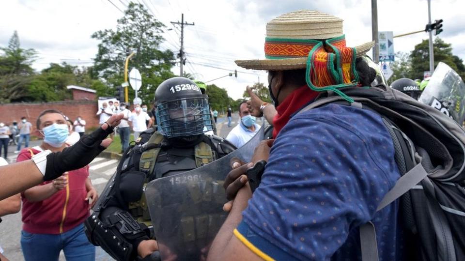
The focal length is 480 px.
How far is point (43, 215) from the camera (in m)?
2.19
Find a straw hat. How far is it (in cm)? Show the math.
Position in the image: (297, 40)
Opposite edges: (236, 61), (341, 24)
Span in pixels = √((341 - 236)² + (61 - 24)²) = 111 px
Real span ≈ 28.5 cm
Distance from the camera = focal length · real span / span in pixels = 480 · 28.5 / 111 = 123.2 cm
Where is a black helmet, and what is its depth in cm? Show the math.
Position in the image: (181, 108)
Opposite edges: (164, 81), (197, 134)
Span in pixels = √((197 - 164)² + (134 - 81)²) = 62 px
Real span ≈ 27.0 cm
Distance from the camera = focal length · real span / span in pixels = 480 · 27.0 / 62 = 209.0 cm
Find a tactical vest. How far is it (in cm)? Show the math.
Position in the image: (151, 174)
Opposite edges: (128, 206), (201, 141)
Span in pixels = √((201 - 128)² + (206 - 141)²) = 98 px
Real span ≈ 39.7 cm
Distance from the camera = focal length · real span / span in pixels = 480 · 39.7 / 98 = 194.4 cm
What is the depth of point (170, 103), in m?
2.06
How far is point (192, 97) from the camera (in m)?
2.08
